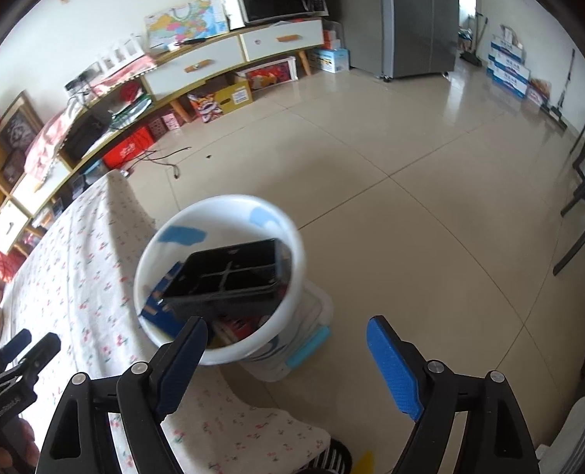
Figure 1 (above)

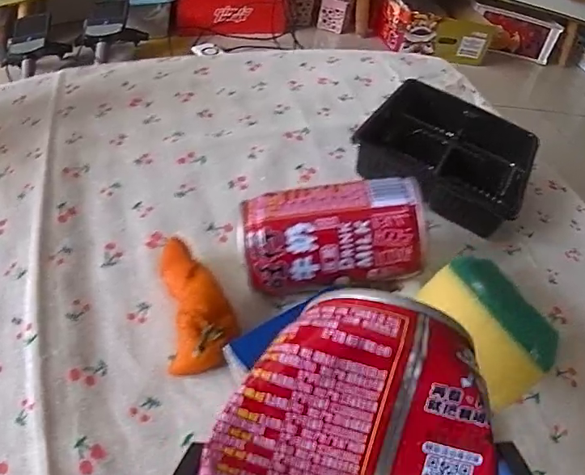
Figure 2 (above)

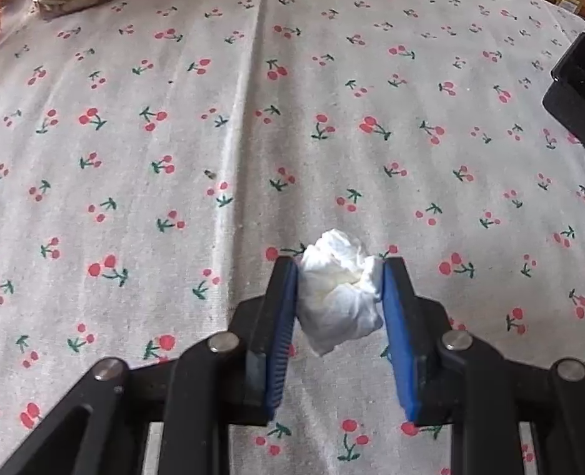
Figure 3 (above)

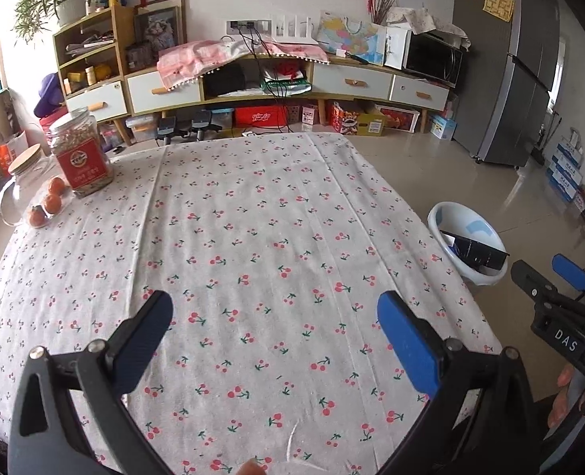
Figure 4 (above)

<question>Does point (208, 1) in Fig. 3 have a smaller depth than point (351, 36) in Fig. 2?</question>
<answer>yes</answer>
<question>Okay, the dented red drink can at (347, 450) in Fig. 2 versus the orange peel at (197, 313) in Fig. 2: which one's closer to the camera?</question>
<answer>the dented red drink can</answer>
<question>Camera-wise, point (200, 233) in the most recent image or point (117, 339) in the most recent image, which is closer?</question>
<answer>point (117, 339) in the most recent image</answer>
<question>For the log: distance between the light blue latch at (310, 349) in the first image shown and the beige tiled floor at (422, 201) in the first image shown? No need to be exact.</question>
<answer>approx. 52 cm</answer>
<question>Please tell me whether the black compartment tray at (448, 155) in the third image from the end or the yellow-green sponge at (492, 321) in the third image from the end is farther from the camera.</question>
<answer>the black compartment tray</answer>
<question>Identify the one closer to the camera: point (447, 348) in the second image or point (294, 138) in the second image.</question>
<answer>point (447, 348) in the second image</answer>
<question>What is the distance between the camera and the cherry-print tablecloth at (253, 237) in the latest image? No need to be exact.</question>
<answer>approx. 30 cm</answer>
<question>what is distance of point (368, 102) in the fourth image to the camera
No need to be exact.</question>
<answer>approx. 132 cm</answer>
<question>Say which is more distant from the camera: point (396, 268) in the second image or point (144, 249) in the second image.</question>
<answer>point (144, 249) in the second image</answer>
